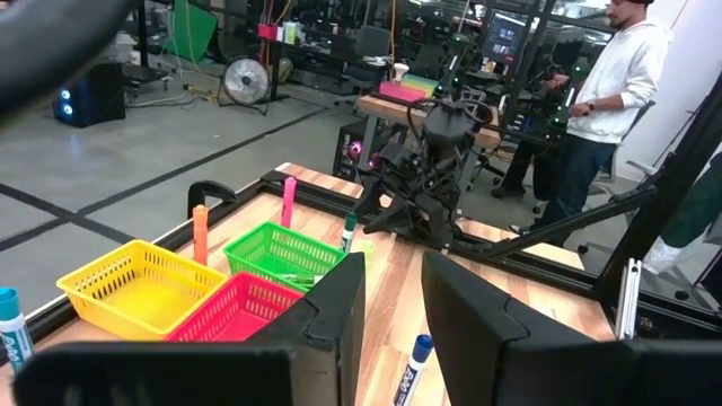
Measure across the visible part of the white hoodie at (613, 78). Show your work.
Actual span ≈ 29.8 cm
Opposite edges: (594, 67), (650, 99)
Span in pixels = sqrt((650 - 594)^2 + (99 - 67)^2) = 64 px
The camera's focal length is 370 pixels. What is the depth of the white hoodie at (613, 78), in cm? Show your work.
Distance from the camera = focal length * actual span / span in pixels = 370 * 29.8 / 64 = 172.3 cm
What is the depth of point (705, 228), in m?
1.928
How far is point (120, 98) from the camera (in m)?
3.164
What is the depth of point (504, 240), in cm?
72.4
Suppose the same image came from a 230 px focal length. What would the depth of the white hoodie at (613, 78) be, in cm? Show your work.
Distance from the camera = focal length * actual span / span in pixels = 230 * 29.8 / 64 = 107.1 cm
